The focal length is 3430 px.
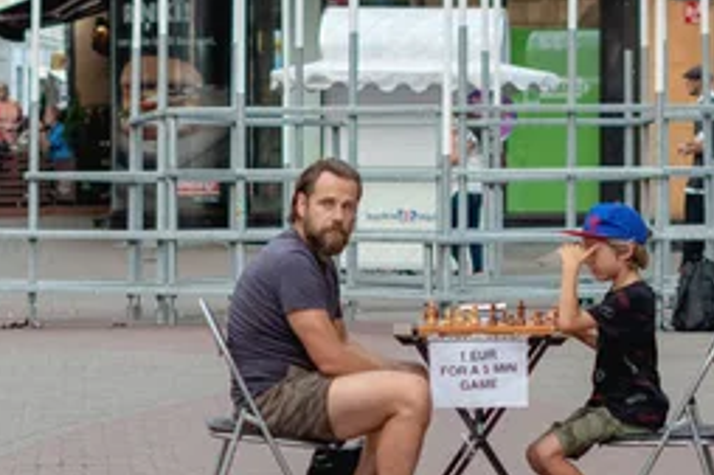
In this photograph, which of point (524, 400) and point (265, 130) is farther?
point (265, 130)

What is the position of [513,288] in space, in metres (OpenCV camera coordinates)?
(1.04, 0.34, 22.89)

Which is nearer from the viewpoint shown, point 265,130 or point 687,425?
point 687,425

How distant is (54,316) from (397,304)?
7.92 ft

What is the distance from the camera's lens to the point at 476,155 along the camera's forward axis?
25.6 meters

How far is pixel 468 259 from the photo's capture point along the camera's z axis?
22628 mm

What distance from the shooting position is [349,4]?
69.4 feet

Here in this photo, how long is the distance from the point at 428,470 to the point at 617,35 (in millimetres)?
21607

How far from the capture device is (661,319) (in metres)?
22.6

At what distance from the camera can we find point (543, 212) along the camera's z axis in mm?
34984

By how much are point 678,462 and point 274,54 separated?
72.0 feet

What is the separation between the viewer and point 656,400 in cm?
1095

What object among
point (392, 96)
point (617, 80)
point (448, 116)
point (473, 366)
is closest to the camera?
point (473, 366)

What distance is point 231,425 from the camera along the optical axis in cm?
1090

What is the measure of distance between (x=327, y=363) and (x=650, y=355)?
1.05 m

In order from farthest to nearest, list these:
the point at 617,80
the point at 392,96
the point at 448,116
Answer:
1. the point at 617,80
2. the point at 392,96
3. the point at 448,116

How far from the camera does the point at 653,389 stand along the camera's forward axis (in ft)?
35.9

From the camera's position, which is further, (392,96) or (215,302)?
(392,96)

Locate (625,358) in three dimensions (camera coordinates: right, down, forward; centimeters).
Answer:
(85, 38, 1091)

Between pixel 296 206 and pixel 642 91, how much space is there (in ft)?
43.5

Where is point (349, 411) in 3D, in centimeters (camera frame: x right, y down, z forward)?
(-2, 54, 1070)

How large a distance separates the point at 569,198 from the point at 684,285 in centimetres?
95

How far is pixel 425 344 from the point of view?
1080 centimetres
